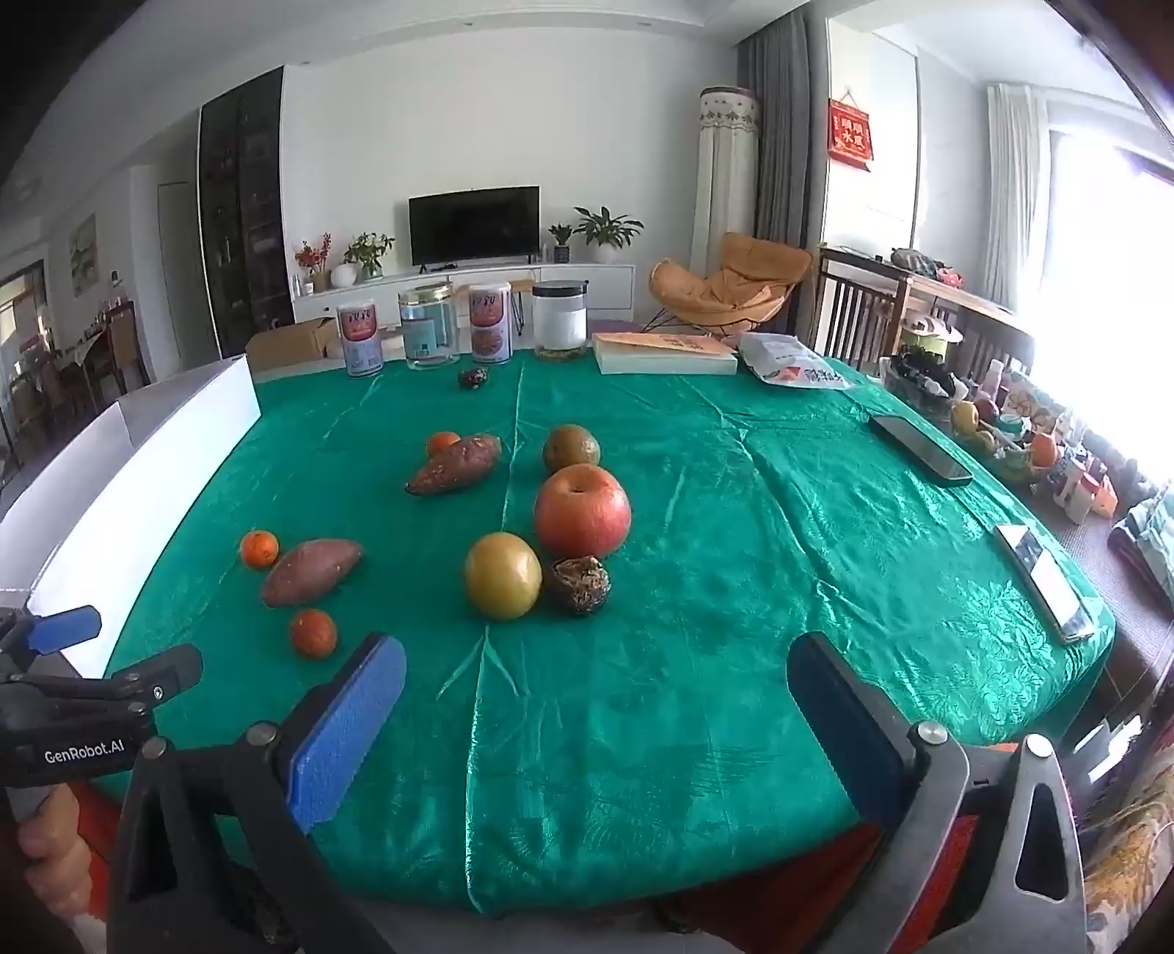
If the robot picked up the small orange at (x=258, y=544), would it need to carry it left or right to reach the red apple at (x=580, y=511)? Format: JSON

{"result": "right"}

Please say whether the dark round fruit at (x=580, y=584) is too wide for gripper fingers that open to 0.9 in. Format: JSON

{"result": true}

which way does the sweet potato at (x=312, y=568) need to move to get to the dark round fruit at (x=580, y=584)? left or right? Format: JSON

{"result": "right"}

